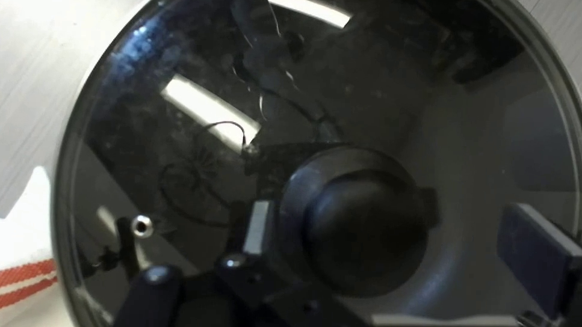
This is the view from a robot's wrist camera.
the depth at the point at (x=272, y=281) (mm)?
103

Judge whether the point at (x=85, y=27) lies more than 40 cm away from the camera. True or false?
false

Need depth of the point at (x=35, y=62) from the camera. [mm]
290

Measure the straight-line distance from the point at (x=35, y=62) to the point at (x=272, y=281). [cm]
26.3

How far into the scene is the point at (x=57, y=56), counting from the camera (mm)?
291

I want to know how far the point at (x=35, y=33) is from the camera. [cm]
28.9

